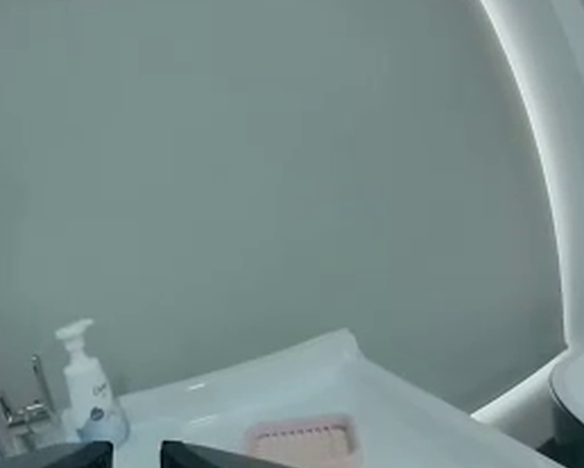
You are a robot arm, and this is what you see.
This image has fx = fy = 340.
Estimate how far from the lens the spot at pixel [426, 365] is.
736 mm or so.

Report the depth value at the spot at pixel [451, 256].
Roughly 788 mm from the viewpoint.

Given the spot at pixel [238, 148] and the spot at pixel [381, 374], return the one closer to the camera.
The spot at pixel [381, 374] is in front.

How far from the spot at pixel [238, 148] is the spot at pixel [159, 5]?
About 332 mm.

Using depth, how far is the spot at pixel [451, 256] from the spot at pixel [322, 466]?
Somewhere around 600 mm.

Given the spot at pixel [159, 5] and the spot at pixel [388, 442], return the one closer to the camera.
The spot at pixel [388, 442] is nearer the lens.

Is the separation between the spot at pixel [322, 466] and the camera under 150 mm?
no

